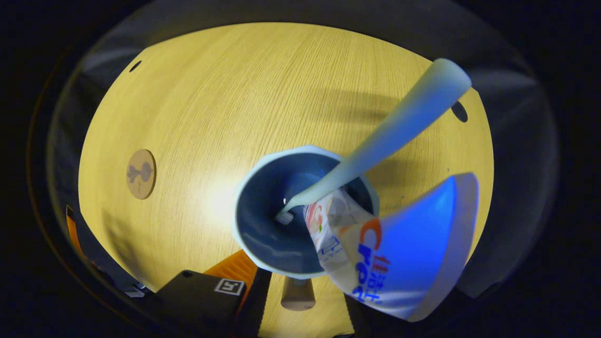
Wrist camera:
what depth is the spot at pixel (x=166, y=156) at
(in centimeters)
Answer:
18.5
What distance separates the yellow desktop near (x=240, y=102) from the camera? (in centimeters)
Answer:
19.7
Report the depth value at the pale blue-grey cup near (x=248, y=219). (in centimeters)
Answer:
9.7
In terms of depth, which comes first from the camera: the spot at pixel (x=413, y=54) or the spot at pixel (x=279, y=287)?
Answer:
spot at pixel (x=279, y=287)
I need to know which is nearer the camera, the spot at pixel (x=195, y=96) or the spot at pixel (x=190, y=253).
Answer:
spot at pixel (x=190, y=253)
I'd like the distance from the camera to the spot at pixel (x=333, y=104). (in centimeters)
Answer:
19.9
